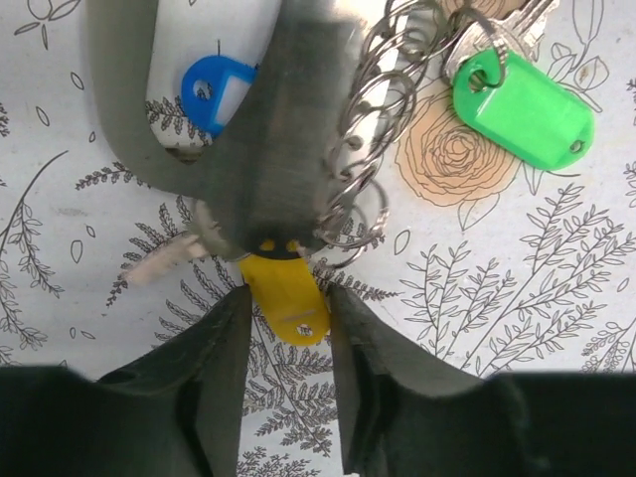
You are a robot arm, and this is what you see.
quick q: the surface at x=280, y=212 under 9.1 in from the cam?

Yes

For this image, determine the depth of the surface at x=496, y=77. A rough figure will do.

Approximately 5 in

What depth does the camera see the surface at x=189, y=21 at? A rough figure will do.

Approximately 5 in

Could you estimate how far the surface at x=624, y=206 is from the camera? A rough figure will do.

Approximately 6 in

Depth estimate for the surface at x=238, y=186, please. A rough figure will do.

Approximately 5 in

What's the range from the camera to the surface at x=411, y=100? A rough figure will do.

Approximately 5 in

